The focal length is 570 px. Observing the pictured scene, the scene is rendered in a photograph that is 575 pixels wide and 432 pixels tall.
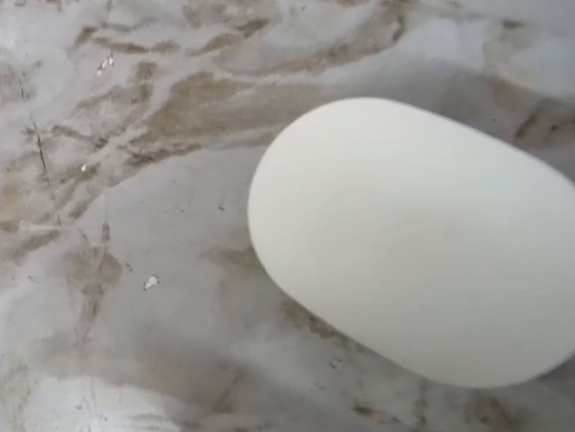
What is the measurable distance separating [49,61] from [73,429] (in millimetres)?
100

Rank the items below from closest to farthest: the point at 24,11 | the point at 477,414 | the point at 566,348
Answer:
the point at 566,348
the point at 477,414
the point at 24,11

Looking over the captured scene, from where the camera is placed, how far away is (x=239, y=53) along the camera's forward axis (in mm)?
151

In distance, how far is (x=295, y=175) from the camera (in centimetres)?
12.1

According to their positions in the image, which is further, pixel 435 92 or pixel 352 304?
pixel 435 92

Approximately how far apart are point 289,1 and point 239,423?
97 mm

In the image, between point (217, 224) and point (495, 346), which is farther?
point (217, 224)

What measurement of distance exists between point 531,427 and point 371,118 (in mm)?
65

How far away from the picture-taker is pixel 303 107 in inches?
5.80

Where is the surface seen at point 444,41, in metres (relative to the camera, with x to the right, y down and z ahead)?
(0.031, -0.035, 0.145)

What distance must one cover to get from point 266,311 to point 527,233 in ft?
0.180

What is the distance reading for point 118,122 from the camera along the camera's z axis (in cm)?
15.4

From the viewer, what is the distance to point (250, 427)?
0.140 m

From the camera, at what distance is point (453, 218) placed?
4.54 inches

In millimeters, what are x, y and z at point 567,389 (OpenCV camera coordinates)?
(50, 32, 134)

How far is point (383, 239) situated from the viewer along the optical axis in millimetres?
116

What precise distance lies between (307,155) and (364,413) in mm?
56

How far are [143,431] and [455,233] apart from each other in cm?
8.4

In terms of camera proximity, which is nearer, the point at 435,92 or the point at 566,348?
the point at 566,348

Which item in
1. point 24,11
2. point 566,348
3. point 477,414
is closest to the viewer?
point 566,348

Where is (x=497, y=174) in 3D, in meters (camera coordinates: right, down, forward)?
(0.032, -0.006, 0.115)

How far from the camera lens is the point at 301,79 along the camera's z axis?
14.8cm

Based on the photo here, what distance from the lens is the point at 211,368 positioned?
0.143 meters
